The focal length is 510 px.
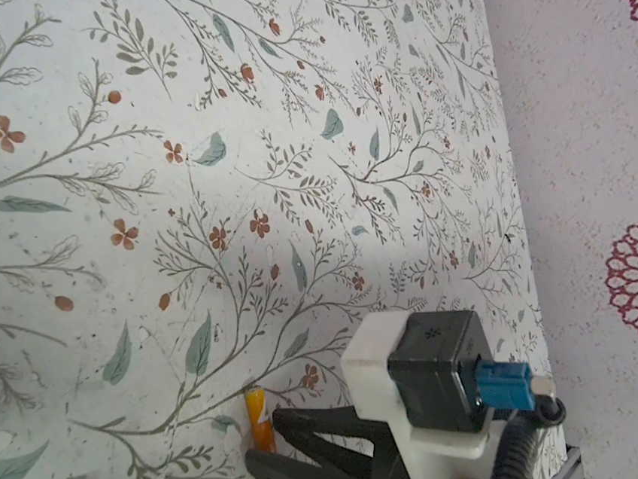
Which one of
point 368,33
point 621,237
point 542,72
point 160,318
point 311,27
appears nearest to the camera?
point 160,318

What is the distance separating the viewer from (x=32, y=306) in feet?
0.65

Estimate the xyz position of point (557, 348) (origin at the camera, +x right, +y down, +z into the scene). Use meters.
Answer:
(0.350, 0.152, 0.762)

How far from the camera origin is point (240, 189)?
0.30 m

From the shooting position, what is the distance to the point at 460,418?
17.3cm

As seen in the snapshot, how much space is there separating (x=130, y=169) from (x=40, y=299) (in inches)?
2.92

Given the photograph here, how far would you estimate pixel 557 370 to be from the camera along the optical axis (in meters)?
0.76

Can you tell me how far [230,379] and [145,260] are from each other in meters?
0.08

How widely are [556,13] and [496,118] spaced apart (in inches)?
7.42

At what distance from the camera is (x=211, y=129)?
0.29 metres

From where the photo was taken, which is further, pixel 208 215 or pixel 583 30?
pixel 583 30

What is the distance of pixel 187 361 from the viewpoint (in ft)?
0.82

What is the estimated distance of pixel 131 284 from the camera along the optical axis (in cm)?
23.4

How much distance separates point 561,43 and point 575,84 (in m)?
0.06

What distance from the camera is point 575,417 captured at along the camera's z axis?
29.29 inches

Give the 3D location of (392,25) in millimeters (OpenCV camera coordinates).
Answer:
(71, -201, 518)

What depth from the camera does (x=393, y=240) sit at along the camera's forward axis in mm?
435

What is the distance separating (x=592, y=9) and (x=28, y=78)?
30.53 inches

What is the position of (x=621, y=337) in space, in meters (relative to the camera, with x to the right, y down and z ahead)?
(0.415, 0.127, 0.713)

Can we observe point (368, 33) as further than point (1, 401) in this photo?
Yes

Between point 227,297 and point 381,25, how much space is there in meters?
0.33

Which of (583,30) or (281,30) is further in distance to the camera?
(583,30)

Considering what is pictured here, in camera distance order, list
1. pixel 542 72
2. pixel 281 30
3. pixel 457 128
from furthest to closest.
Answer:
1. pixel 542 72
2. pixel 457 128
3. pixel 281 30
